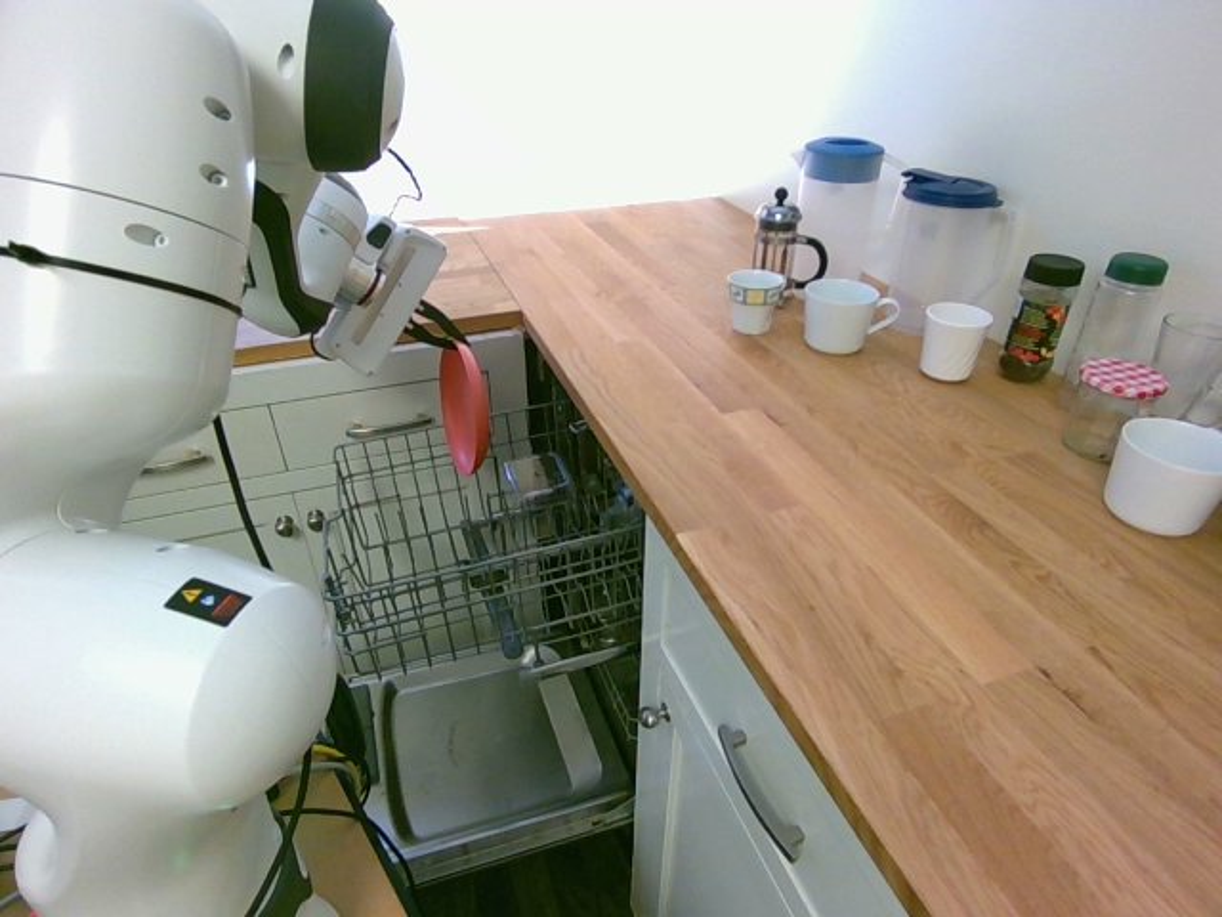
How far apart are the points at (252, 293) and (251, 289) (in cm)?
0.6
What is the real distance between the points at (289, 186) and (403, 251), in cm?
33.0
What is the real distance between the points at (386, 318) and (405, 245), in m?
0.095
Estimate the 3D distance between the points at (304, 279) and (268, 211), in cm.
13.8
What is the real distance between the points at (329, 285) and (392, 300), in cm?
17.5
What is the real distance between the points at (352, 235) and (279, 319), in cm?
11.9
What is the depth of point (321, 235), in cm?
75.9
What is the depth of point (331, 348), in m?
0.926
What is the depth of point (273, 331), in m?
0.772
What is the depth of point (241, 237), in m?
0.634
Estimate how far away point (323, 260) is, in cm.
76.2
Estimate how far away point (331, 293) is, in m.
0.779
